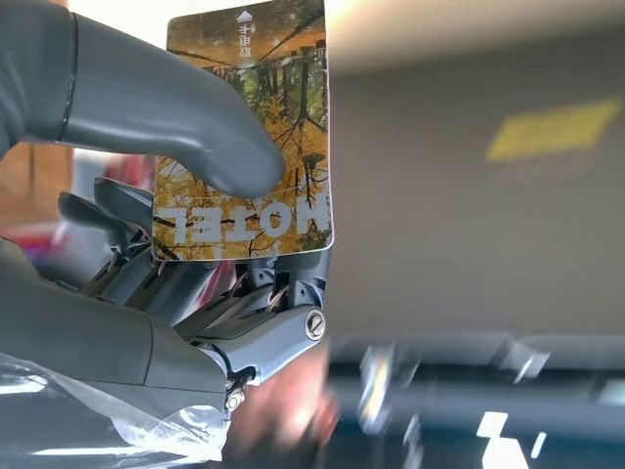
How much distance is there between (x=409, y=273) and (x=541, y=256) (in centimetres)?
7.1

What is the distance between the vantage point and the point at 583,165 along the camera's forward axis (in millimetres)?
265

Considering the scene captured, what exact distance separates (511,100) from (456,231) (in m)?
0.109

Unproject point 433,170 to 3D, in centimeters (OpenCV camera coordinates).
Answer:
(8.0, -4.3, 29.0)

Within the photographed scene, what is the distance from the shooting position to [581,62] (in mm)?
303

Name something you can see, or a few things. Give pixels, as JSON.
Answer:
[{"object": "card", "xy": [290, 107]}]

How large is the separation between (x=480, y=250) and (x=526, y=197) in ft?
0.144

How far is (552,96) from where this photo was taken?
0.295 meters

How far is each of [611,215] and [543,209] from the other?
0.033 metres

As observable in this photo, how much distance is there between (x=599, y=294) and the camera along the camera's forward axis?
230mm

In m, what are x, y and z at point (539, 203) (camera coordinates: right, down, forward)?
(0.133, -0.018, 0.260)

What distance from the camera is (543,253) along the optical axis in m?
0.245

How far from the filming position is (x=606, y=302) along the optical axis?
228 mm

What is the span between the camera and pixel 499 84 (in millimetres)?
311

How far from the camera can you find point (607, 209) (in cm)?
24.9
